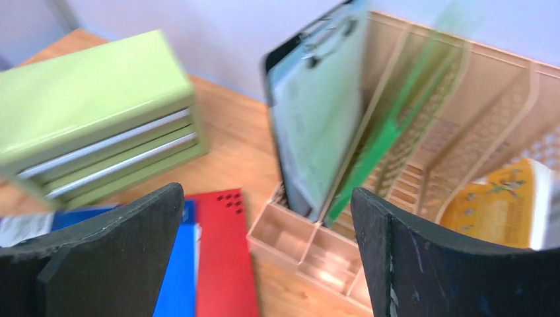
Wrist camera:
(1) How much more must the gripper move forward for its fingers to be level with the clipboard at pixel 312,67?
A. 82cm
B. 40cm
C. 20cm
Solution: C
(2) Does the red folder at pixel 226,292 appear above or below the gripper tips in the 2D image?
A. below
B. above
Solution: A
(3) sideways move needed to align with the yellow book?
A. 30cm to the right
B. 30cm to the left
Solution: A
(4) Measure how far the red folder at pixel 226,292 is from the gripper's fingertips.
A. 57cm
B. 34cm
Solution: B
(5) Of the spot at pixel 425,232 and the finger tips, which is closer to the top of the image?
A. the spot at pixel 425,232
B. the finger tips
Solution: B
